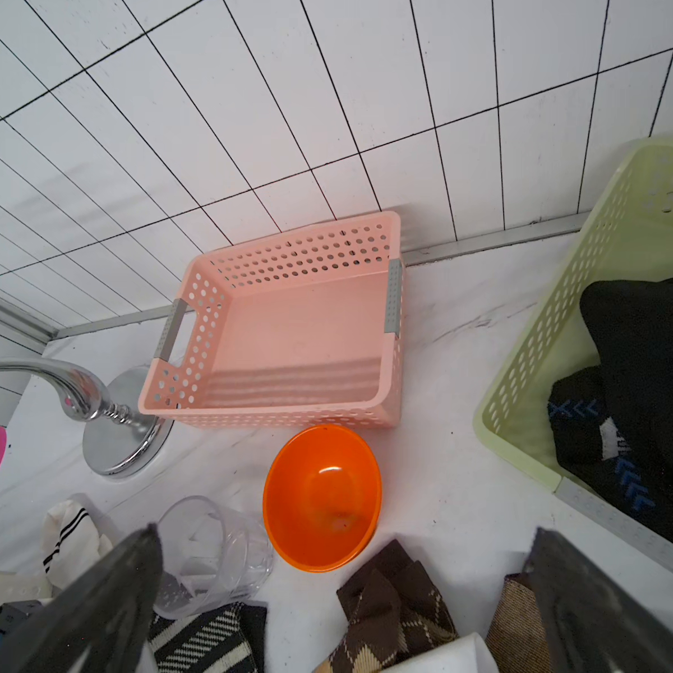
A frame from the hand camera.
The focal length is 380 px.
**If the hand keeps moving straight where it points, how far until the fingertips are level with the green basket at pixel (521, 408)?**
Approx. 8.4 in.

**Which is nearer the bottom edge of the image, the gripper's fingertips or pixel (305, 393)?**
The gripper's fingertips.

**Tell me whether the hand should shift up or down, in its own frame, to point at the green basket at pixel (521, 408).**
Down.

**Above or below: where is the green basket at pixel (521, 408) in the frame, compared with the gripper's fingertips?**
Above.

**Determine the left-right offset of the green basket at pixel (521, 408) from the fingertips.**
6.1 in right.

